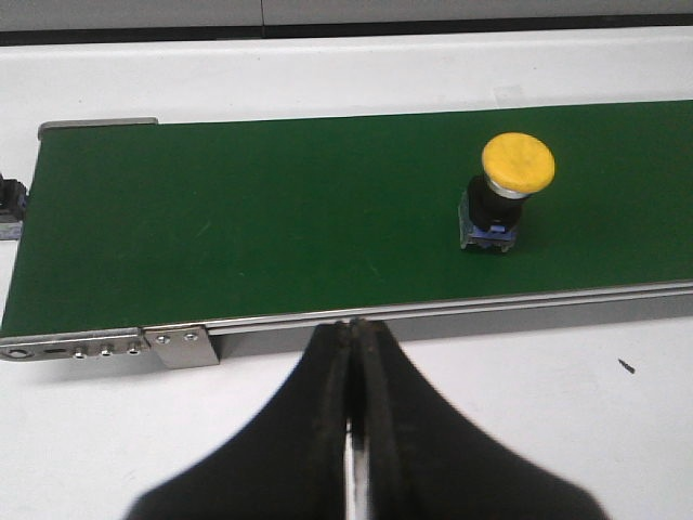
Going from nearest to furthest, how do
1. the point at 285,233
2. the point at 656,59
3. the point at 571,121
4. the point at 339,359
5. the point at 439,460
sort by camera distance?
the point at 439,460 → the point at 339,359 → the point at 285,233 → the point at 571,121 → the point at 656,59

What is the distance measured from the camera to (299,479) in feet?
0.19

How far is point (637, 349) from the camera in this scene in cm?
38.9

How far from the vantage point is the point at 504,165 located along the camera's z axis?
27.9 cm

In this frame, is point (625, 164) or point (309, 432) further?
point (625, 164)

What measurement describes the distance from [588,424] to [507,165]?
7.77 inches

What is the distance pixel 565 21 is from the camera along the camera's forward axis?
1.828ft

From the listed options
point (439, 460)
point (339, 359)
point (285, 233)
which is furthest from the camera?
point (285, 233)

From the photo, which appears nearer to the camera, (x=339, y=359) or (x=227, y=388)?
(x=339, y=359)

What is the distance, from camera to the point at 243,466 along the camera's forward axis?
60 mm

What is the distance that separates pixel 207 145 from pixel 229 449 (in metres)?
0.33

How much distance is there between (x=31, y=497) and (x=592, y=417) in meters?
0.35

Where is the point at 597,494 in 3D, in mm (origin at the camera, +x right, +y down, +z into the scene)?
(157, 161, 338)

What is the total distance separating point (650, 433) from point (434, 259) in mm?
189

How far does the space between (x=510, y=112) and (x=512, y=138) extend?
0.417 feet

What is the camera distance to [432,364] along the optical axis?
37.5cm

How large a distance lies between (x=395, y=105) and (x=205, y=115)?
0.560 ft

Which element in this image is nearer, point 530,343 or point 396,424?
point 396,424

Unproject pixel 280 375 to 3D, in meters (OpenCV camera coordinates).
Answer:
(-0.045, 0.093, 0.363)

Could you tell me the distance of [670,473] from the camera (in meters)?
0.35

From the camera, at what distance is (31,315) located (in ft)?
0.98

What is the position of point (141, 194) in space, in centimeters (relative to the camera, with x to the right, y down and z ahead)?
(-13.3, -2.8, 34.5)

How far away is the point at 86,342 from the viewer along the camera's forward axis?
29.6cm
